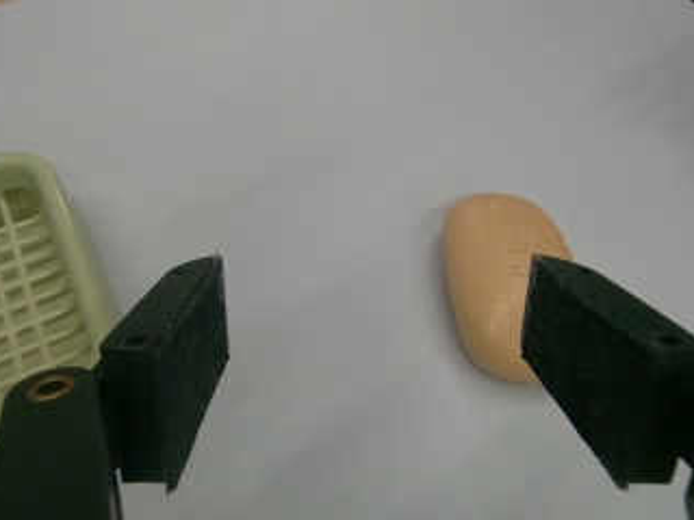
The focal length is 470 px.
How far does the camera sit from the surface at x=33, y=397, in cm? Along the camera's viewing axis, the surface at x=33, y=397 is 6.2 cm out.
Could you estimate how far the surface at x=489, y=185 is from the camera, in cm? Relative to the camera, the surface at x=489, y=185 sits at a depth of 25.7 cm.
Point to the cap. I'd need a view that shows the cap, and this one doesn't.
